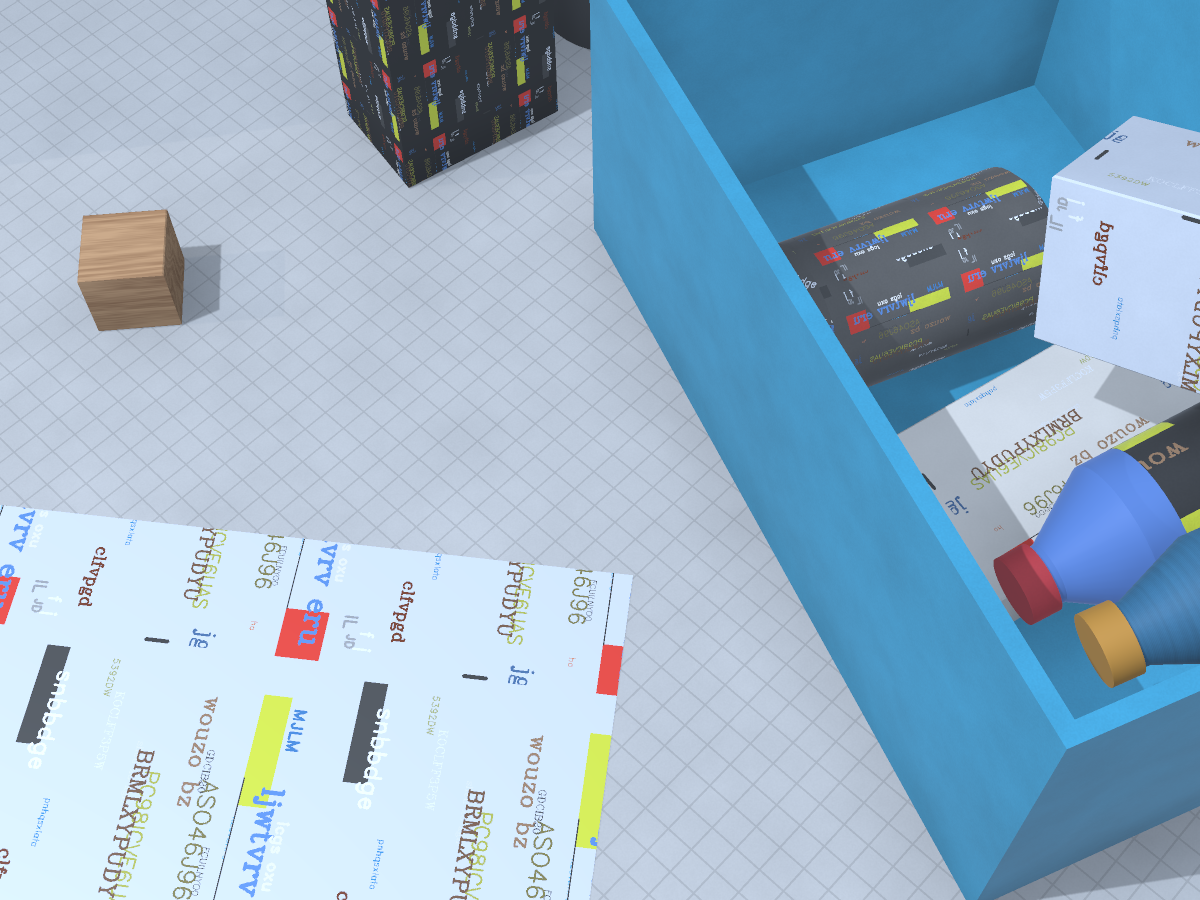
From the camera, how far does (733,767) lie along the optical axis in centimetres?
71.3

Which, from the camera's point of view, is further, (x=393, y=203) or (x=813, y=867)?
(x=393, y=203)

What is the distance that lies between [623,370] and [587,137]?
0.491ft

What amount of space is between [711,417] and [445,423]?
4.95 inches

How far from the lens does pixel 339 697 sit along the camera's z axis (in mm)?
730

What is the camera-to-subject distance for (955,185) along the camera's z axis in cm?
78.4

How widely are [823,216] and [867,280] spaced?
0.122m

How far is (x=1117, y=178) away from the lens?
650 mm

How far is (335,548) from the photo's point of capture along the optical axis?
769 mm

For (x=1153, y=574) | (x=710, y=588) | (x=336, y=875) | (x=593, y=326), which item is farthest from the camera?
(x=593, y=326)

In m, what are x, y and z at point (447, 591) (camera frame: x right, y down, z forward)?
(-0.068, 0.063, 0.757)

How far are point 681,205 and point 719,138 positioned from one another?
0.440ft

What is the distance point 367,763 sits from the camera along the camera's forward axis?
71.5 centimetres

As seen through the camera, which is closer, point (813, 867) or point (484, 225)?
point (813, 867)

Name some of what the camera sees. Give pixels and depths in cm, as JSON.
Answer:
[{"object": "jar", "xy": [927, 272], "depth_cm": 75.4}, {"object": "block", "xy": [131, 270], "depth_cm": 80.2}]

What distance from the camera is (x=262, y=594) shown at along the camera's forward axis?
75.7 cm

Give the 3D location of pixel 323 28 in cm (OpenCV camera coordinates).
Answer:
(-15.2, -23.2, 94.1)

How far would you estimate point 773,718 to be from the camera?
724 millimetres
